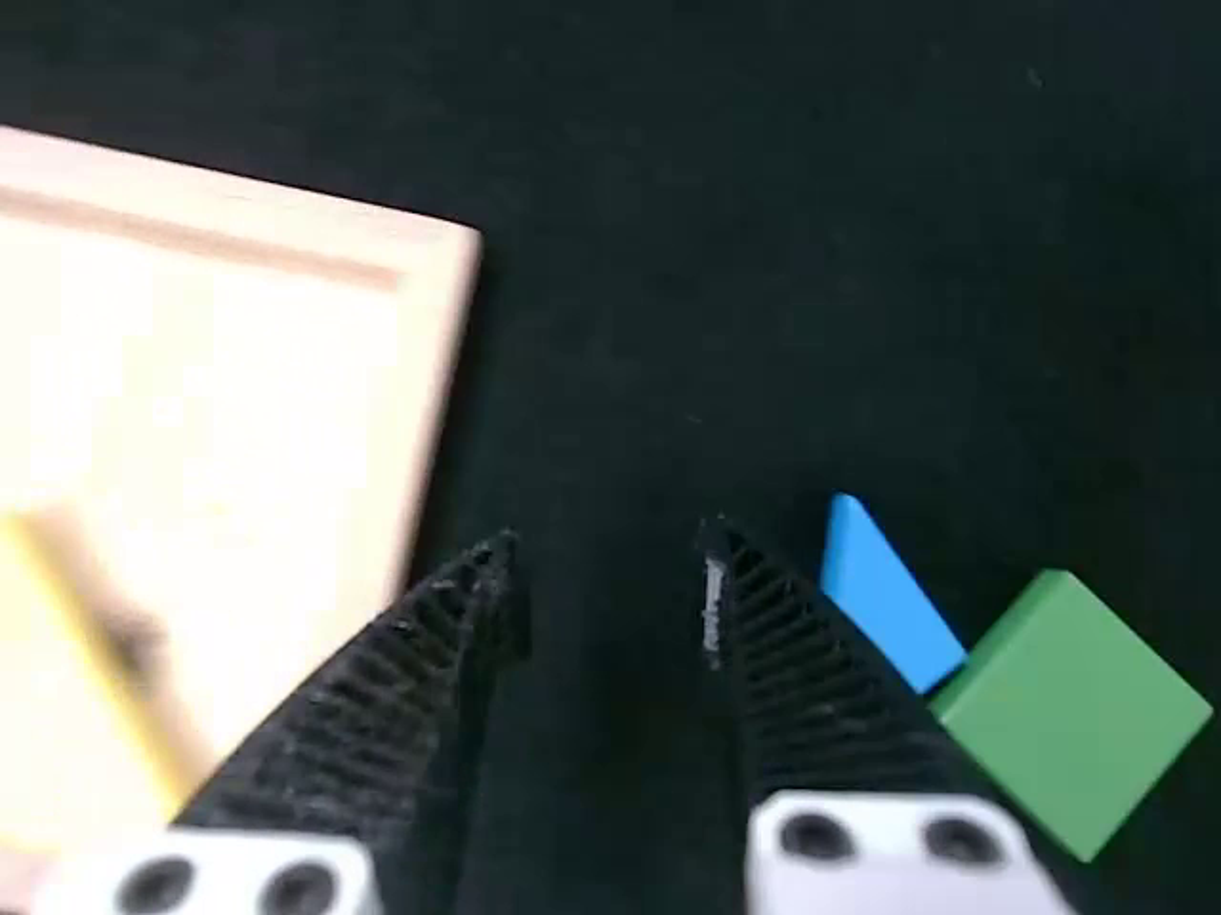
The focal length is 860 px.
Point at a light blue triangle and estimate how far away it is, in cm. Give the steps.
Location: (882, 597)
Edges: (826, 524), (937, 678)
Apparent size = √((937 - 826)² + (678 - 524)²) = 190 px
True size ≈ 3.2 cm
Distance from the camera = focal length · true size / apparent size = 860 · 3.2 / 190 = 14.5 cm
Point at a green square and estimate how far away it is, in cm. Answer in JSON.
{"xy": [1069, 711], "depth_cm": 14.8}
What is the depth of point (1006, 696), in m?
0.148
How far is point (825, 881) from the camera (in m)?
0.072
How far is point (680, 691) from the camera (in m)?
0.153
